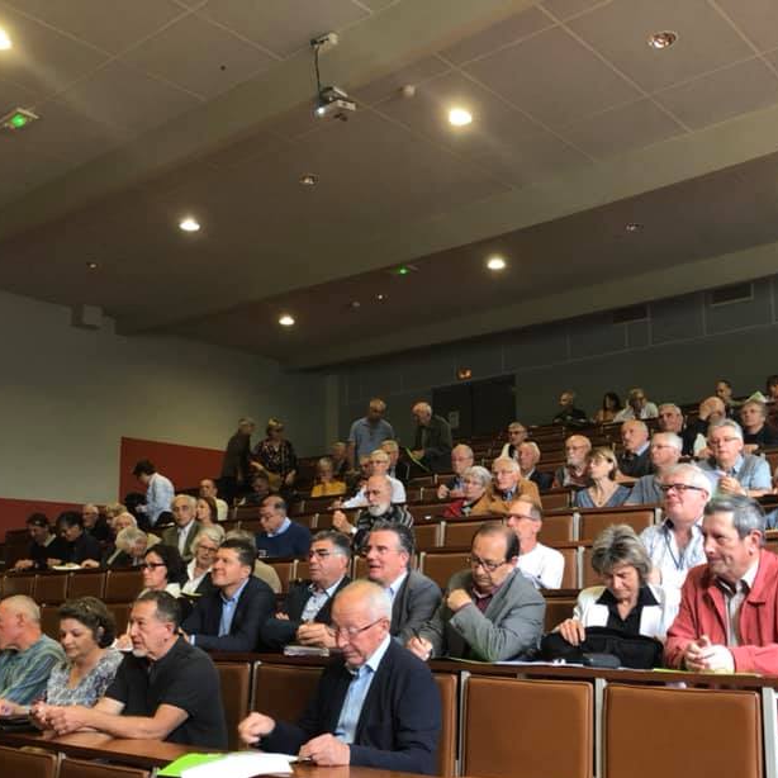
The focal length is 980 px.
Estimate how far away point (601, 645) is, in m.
2.773
